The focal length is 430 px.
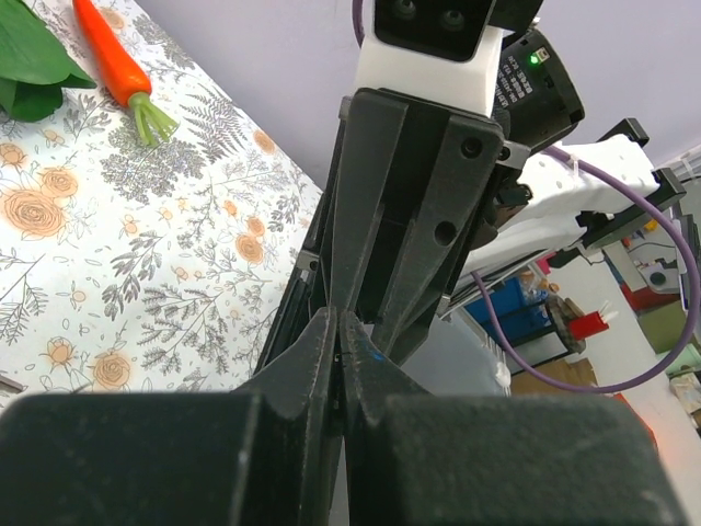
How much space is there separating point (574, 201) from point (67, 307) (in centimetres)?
43.1

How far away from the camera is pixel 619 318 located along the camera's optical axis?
2437 millimetres

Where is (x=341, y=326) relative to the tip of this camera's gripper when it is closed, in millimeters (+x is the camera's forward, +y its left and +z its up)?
(-25, -1, 1)

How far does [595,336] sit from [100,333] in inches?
106.17

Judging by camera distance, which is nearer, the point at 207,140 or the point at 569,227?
the point at 569,227

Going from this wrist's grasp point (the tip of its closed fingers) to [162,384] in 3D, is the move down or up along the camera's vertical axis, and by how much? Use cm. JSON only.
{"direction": "down", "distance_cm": 7.9}

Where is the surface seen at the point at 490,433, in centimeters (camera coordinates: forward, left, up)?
(3.2, -1.1, -1.2)

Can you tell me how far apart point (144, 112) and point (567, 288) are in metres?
2.748

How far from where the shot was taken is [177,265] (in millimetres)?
422

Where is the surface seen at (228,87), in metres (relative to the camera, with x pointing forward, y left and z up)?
(0.656, 0.174, 0.276)

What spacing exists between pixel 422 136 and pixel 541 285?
2.721 meters

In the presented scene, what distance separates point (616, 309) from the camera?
246.1 cm

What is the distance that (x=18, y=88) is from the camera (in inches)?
13.84

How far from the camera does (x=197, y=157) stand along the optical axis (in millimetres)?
520

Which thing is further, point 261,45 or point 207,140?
point 261,45

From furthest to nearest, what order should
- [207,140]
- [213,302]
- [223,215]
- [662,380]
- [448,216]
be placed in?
[662,380] > [207,140] > [223,215] > [213,302] > [448,216]

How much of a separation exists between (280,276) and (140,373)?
221 mm

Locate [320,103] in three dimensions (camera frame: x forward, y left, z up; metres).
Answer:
(0.660, 0.033, 0.251)

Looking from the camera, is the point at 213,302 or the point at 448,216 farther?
the point at 213,302

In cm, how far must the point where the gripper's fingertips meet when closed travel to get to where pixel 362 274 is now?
2.3

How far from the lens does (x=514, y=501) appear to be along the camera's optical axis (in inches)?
1.13

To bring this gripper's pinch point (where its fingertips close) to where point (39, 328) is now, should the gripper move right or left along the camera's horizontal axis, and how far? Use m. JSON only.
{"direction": "left", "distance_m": 0.215}

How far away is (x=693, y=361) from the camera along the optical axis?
6.975 feet

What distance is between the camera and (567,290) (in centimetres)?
264.4

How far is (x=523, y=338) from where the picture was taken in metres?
2.407

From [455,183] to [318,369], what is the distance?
0.324ft

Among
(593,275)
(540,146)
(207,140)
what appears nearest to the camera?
(540,146)
